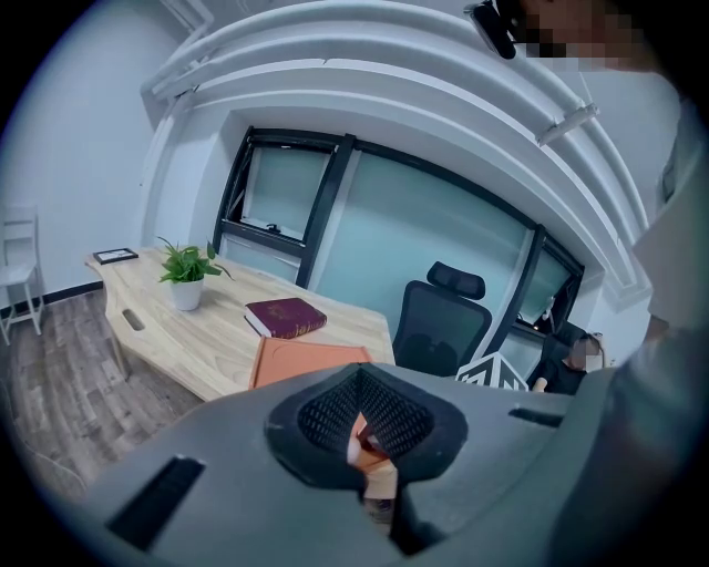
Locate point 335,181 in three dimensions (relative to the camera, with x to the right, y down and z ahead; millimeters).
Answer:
(-140, -693, 1030)

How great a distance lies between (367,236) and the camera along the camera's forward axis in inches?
46.16

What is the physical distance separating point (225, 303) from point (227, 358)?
0.851 feet

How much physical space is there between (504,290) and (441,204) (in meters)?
0.902

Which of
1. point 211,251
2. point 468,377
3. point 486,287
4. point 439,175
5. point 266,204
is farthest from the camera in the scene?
point 266,204

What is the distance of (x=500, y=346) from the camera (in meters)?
1.137

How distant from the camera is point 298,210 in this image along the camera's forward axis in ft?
4.206

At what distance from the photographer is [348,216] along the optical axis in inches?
45.81

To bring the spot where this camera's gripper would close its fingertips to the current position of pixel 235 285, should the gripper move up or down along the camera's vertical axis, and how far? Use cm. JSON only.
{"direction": "up", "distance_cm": 4.3}

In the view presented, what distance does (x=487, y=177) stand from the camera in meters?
0.819

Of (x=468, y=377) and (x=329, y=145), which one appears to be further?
(x=329, y=145)

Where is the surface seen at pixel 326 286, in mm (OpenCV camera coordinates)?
(-228, 27, 1275)

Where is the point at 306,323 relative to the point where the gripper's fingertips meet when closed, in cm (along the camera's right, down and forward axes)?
(-16.0, 7.3, 38.4)

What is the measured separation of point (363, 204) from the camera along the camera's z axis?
1.133 meters

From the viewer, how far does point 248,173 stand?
1.203 meters

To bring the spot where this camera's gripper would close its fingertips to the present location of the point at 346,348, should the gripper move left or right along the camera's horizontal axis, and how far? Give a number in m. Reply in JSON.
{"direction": "left", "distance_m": 0.031}

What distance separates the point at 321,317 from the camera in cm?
56.4

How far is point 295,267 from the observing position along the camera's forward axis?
49.31 inches

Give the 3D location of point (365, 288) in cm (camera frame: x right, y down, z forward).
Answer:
(6.9, 4.2, 124.0)

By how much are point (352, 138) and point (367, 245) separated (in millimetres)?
783

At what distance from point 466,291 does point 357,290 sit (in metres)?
0.740

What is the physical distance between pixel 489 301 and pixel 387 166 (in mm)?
1335

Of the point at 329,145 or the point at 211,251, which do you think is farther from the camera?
the point at 329,145

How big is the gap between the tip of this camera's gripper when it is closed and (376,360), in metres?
0.438

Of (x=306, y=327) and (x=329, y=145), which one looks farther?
(x=329, y=145)

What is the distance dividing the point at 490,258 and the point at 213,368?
1632mm

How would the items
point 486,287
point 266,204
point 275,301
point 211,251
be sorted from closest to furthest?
point 211,251 < point 275,301 < point 486,287 < point 266,204
